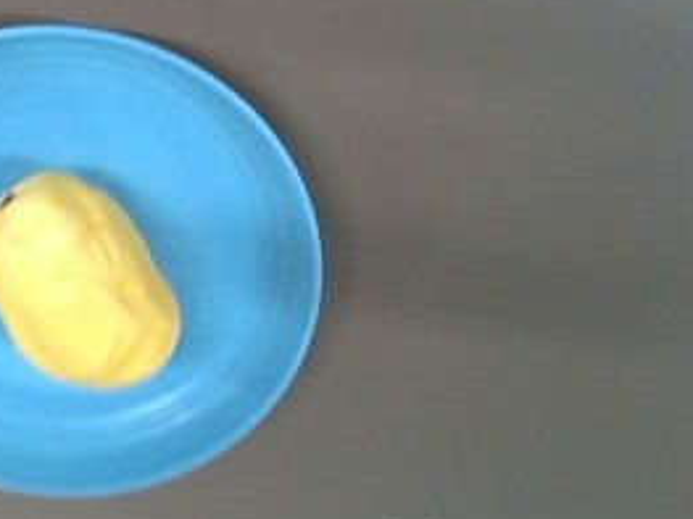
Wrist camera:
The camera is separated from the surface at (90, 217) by 34.9 cm.
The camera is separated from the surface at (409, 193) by 40.3 cm.
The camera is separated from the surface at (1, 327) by 39.8 cm.
